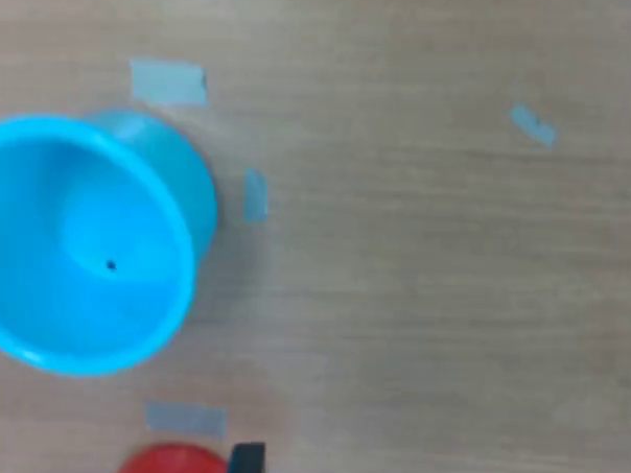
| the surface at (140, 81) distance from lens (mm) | 286 |
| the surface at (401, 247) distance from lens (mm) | 303 |
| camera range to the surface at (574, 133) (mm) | 277 |
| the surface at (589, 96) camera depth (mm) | 271 |
